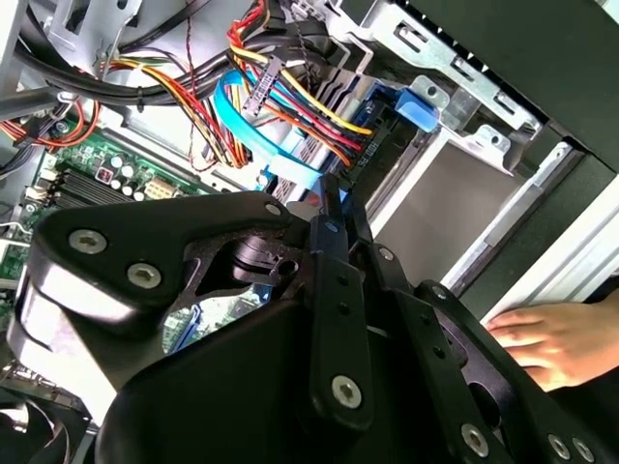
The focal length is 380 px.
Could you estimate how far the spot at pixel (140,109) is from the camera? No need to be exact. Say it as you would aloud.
twenty-three centimetres
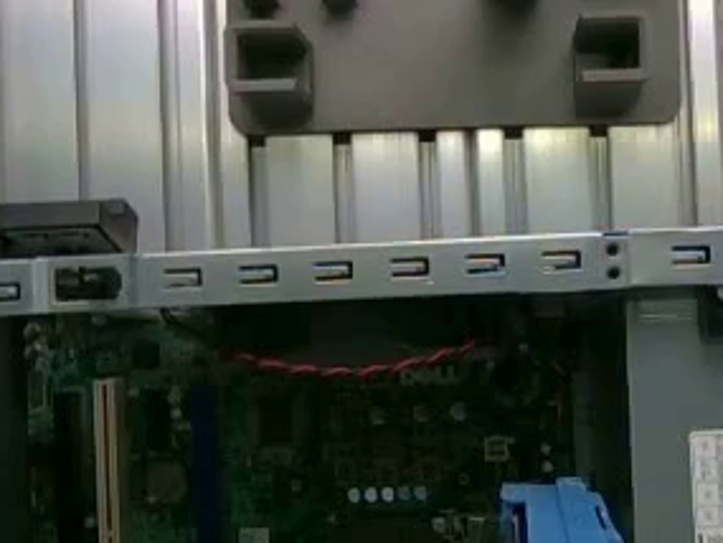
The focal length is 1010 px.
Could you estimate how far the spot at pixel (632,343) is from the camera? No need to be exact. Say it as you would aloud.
thirty centimetres
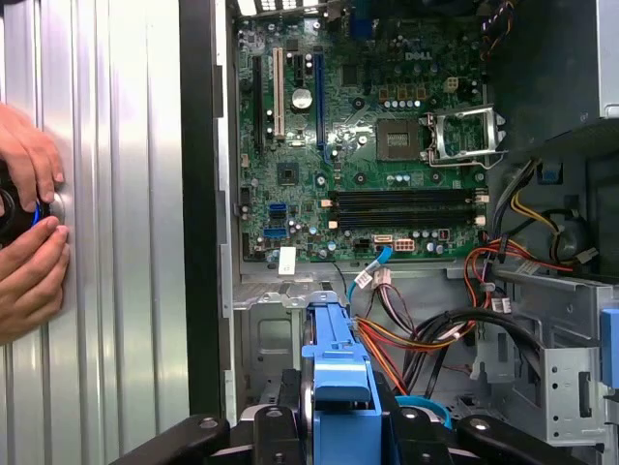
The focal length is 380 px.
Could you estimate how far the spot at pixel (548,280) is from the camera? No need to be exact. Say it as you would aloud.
twenty-seven centimetres
